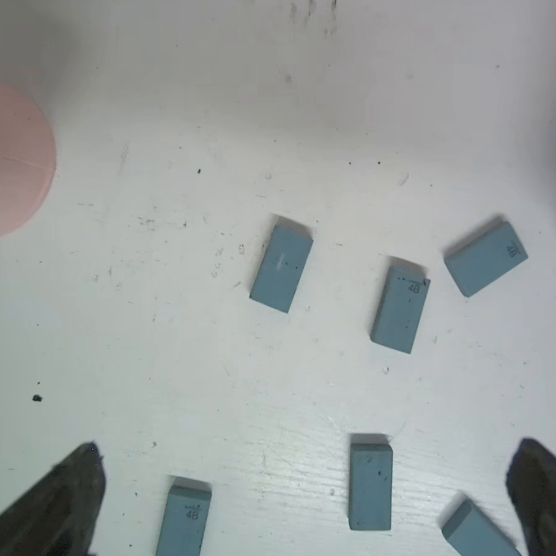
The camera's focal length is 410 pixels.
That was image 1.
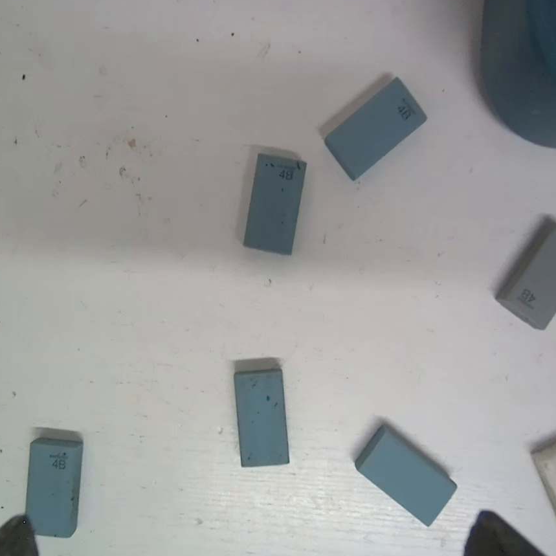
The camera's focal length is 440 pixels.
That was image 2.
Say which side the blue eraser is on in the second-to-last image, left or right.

right

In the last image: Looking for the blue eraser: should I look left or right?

right

